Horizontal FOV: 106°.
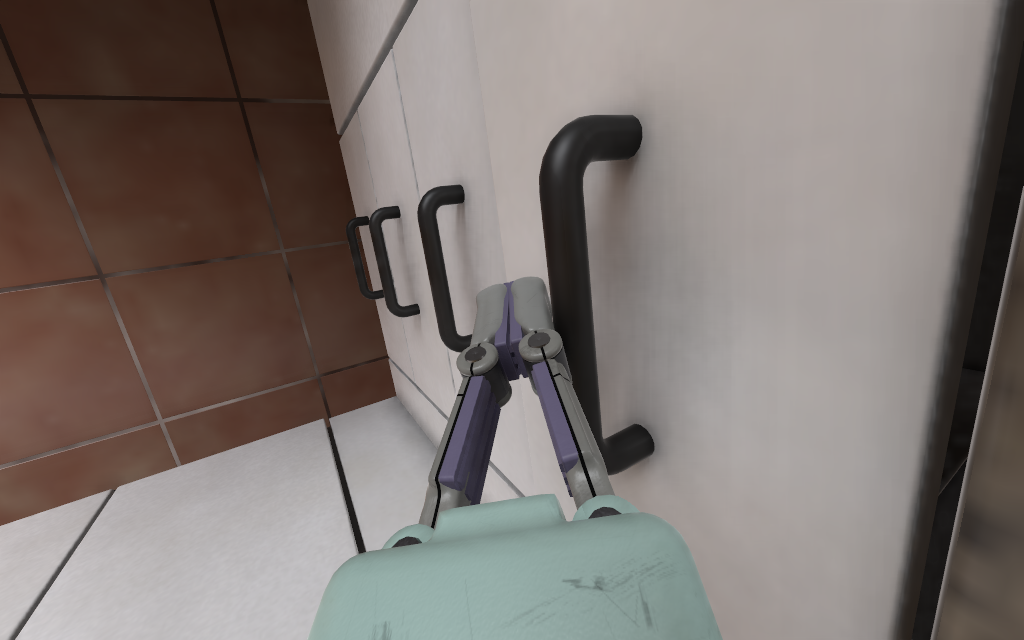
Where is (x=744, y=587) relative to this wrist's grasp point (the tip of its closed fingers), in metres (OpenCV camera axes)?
(0.075, 0.086, -0.003)

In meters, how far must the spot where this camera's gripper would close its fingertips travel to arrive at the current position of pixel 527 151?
0.09

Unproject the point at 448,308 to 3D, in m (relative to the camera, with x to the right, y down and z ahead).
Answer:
(-0.046, -0.008, 0.280)

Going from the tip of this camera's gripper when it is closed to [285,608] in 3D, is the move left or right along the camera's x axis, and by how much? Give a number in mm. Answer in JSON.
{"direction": "left", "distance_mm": 193}

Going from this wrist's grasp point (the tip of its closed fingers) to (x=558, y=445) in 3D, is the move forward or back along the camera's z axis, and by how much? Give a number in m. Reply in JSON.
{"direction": "back", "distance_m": 0.053}

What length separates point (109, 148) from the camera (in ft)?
1.98

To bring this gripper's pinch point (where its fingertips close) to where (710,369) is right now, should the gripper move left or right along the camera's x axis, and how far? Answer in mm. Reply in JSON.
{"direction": "right", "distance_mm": 59}

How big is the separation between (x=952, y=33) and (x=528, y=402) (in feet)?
0.66

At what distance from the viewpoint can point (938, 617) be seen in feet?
0.25

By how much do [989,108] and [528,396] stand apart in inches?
7.65

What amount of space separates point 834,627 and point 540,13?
214 mm

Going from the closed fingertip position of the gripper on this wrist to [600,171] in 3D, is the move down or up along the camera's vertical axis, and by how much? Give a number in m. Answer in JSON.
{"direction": "up", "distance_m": 0.053}

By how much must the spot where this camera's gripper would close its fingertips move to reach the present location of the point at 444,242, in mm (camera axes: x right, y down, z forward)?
(-58, -67, 199)

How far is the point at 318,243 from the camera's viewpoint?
2.532ft

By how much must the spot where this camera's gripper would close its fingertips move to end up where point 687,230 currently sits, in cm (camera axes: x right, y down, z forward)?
(5.0, -2.7, -1.6)

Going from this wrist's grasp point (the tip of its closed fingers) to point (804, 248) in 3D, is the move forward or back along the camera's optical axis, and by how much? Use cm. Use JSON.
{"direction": "back", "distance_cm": 4.1}

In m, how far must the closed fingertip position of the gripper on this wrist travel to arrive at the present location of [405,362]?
0.49

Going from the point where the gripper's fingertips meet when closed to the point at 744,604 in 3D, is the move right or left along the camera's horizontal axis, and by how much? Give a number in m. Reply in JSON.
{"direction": "right", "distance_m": 0.076}

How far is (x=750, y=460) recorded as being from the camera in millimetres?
114

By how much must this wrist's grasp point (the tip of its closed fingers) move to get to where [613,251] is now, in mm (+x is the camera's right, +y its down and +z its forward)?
(36, -26, 11)
